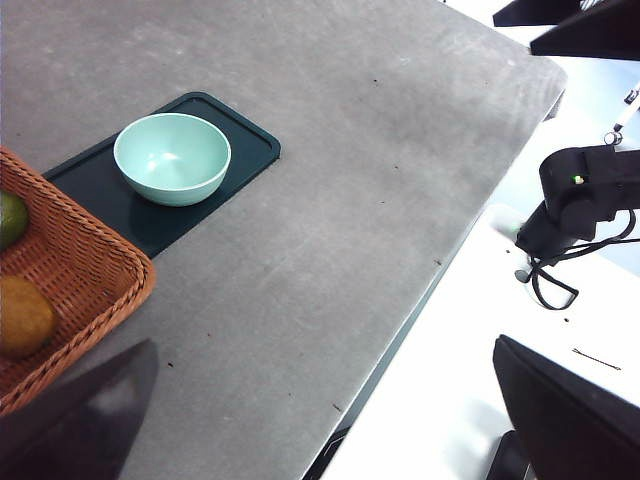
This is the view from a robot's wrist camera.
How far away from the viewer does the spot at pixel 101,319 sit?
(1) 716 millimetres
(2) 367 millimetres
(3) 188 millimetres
(2) 367 millimetres
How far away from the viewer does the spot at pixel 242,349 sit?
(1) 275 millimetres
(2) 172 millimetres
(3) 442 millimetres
(3) 442 millimetres
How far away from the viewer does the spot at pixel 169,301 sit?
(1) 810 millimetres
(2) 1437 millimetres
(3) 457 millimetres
(3) 457 millimetres
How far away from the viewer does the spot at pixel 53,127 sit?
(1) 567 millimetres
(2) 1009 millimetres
(1) 567 millimetres
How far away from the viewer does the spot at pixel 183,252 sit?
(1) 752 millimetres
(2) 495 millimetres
(2) 495 millimetres
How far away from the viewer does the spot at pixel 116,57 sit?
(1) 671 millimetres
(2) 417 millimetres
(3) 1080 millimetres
(1) 671 millimetres
